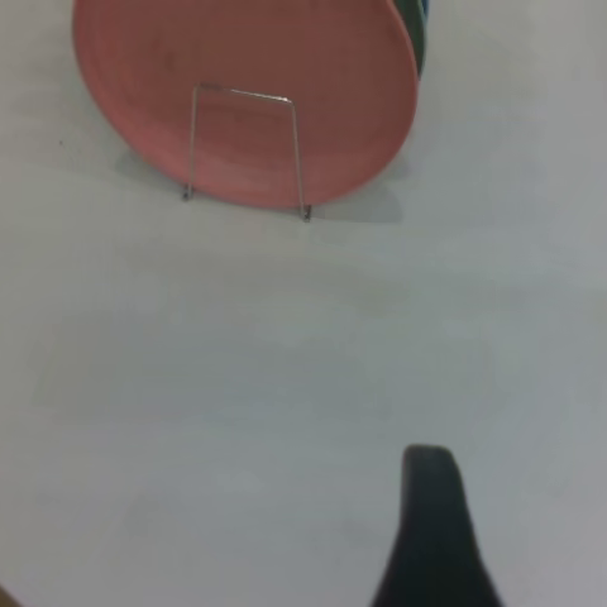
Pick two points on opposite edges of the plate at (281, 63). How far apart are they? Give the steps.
True span ~ 20.5 cm
Edge pixels: (100, 110), (415, 110)
Apparent span = 415 - 100 = 315 px
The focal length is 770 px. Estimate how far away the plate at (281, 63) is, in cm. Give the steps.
Distance = focal length * true span / apparent span = 770 * 20.5 / 315 = 50.1 cm
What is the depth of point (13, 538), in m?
0.410
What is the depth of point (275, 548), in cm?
41.6
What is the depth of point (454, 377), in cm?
47.5
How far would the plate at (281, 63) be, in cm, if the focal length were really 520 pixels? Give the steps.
Distance = focal length * true span / apparent span = 520 * 20.5 / 315 = 33.8 cm
